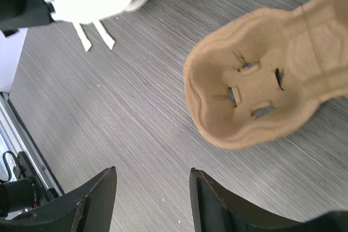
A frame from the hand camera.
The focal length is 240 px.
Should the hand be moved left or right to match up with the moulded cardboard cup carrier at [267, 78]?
Right, I think.

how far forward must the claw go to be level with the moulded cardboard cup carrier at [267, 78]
0.110 m.

